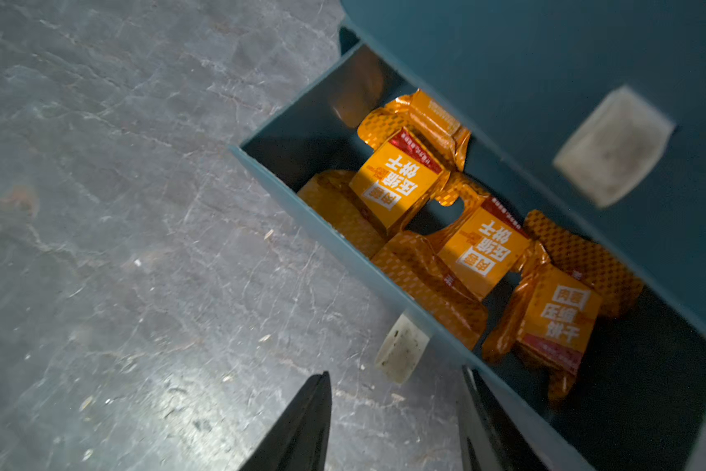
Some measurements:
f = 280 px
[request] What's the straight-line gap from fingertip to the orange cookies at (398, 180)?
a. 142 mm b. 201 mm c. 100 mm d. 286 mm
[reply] c
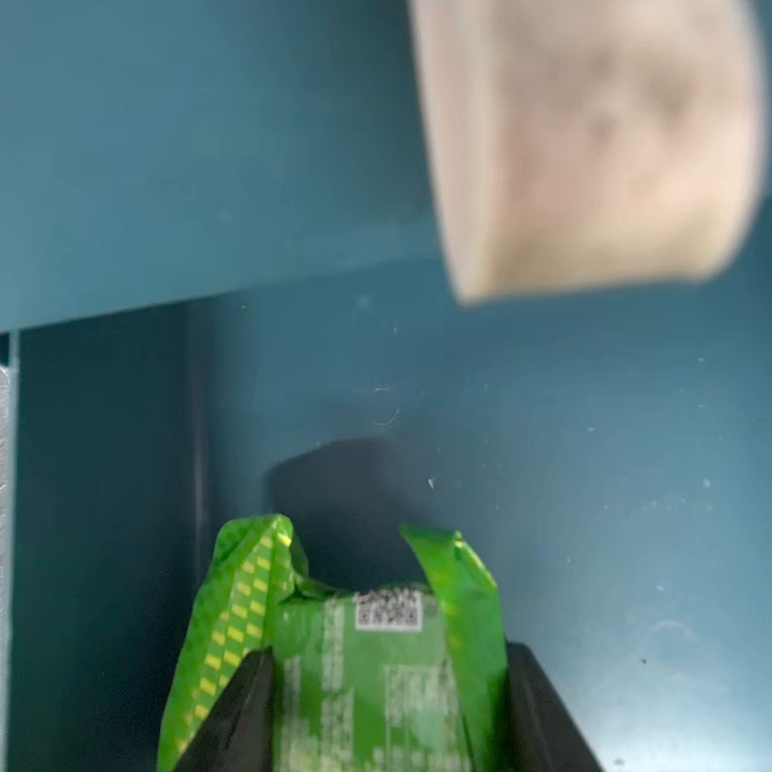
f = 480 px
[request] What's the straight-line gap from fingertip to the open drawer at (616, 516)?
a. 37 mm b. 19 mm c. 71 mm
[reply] c
